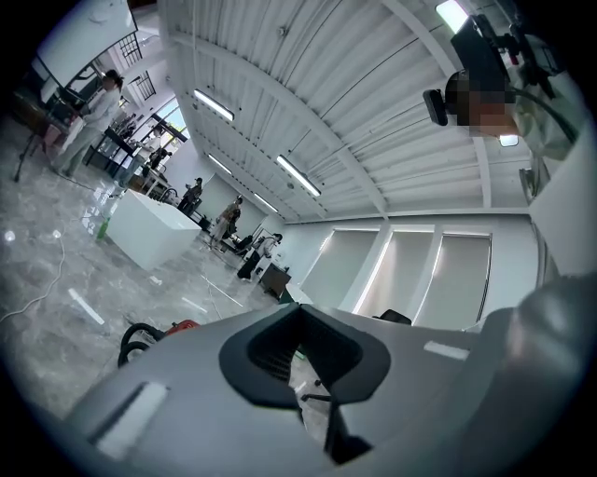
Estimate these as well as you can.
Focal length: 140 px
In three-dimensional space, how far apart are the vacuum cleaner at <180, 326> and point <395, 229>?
316.1cm
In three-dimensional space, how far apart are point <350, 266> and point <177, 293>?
292.1cm
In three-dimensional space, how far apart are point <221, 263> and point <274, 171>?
285.5cm
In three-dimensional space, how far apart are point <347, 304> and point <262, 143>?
391.7cm
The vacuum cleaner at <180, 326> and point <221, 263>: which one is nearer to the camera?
the vacuum cleaner at <180, 326>
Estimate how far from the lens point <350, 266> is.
282.8cm
